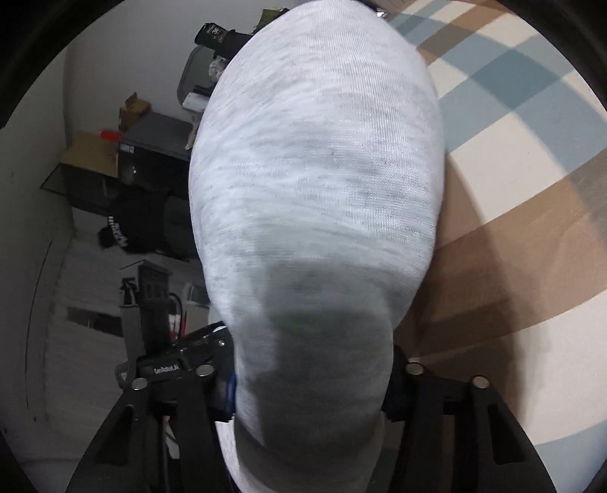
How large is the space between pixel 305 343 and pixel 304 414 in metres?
0.03

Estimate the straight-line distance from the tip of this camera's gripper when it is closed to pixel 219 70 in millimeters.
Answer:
1522

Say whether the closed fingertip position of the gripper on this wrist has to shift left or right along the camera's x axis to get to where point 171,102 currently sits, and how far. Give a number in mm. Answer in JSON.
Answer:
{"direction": "left", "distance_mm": 1089}

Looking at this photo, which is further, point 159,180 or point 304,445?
point 159,180

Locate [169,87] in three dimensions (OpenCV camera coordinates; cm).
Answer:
(-106.8, -132.8, 118.9)

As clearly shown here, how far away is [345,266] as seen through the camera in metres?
0.07

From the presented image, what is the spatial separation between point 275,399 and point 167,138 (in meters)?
1.91

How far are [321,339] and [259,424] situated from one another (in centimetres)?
4.5

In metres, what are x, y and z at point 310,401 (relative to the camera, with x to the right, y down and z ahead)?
(0.001, 0.049, 0.071)

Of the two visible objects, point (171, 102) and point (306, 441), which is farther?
point (171, 102)

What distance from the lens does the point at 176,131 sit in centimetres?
142.6

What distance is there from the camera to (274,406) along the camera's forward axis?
0.07 meters

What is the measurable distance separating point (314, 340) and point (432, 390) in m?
0.05

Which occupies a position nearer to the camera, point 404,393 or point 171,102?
point 404,393

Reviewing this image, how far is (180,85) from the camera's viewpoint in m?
1.14

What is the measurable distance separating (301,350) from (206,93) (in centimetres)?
153.2

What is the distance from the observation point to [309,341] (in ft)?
0.23

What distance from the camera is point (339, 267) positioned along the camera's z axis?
7.0cm

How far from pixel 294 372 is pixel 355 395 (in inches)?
0.93

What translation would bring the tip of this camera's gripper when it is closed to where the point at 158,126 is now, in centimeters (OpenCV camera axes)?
(-117.0, -108.3, 120.3)

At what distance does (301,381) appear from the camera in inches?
2.79

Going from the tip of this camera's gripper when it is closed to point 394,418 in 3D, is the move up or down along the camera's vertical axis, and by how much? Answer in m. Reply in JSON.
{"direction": "down", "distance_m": 0.026}

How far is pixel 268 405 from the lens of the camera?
7.3cm

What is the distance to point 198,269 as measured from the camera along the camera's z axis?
2.92 m

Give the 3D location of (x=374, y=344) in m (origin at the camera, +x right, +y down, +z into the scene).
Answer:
(0.022, 0.028, 0.072)
